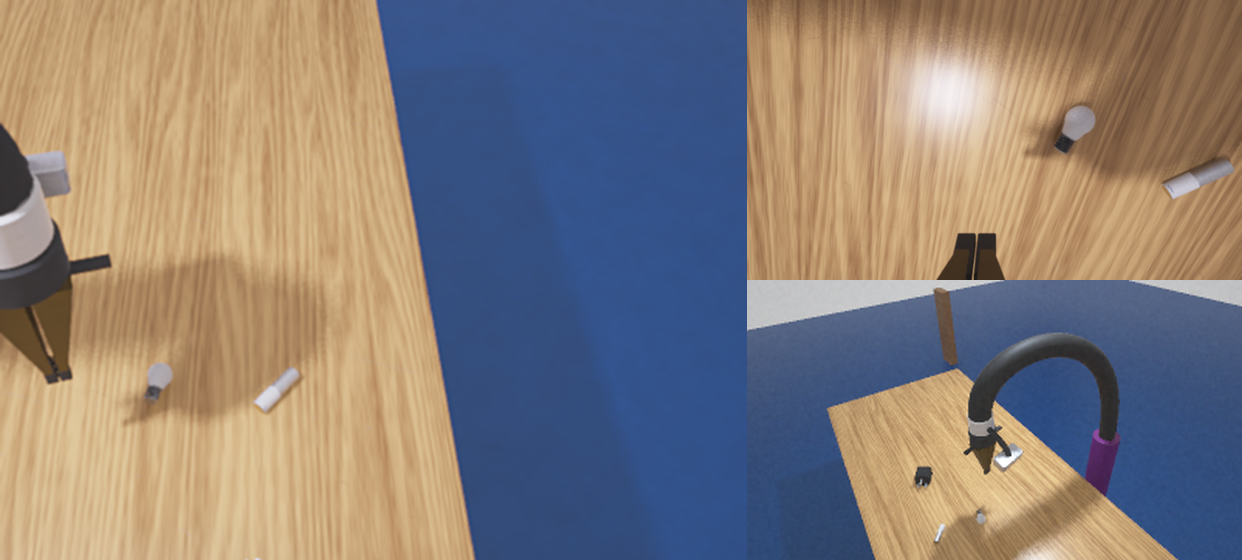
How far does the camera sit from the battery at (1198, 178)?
About 21.6cm
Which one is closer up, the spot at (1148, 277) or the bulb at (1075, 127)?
The bulb at (1075, 127)
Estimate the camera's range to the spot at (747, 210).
About 28.0cm
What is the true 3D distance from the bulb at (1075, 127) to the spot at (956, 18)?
About 12.5cm
